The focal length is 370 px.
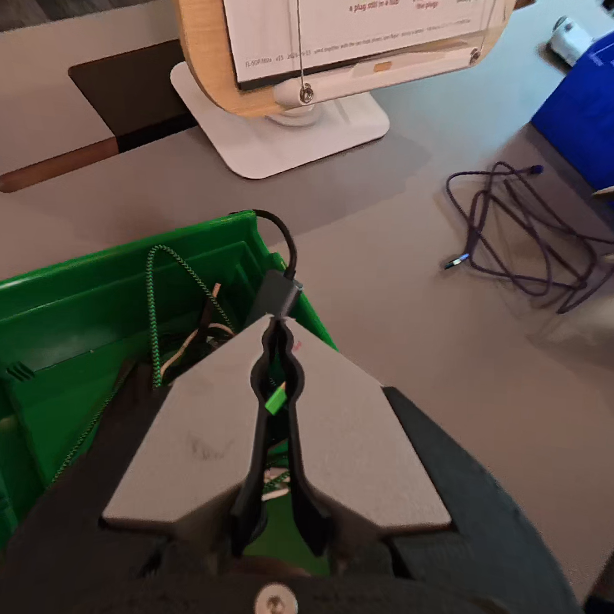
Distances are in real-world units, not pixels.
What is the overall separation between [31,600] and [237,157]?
40.6 centimetres

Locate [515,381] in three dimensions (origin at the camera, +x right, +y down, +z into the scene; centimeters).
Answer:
(21.0, 8.2, 38.7)

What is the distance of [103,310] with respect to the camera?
9.62 inches

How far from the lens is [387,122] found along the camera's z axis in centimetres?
49.4

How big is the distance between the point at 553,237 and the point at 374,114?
0.271 metres

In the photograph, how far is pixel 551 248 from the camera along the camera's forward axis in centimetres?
48.9

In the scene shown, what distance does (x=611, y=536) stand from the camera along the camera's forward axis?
13.46 inches

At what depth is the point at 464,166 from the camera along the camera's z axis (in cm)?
50.9

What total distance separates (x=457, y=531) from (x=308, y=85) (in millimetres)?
299

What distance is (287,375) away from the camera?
109 mm

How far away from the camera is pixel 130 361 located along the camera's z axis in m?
0.275

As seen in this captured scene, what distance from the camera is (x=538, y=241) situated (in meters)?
0.484

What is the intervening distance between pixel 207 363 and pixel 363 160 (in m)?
0.413

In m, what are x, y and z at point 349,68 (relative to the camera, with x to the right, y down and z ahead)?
(0.029, -0.178, 0.312)

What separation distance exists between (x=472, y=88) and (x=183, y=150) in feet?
1.419

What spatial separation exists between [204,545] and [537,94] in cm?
76.2

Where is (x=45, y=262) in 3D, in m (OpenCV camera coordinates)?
(-0.221, -0.035, 0.297)

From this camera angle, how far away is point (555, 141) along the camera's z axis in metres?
0.579
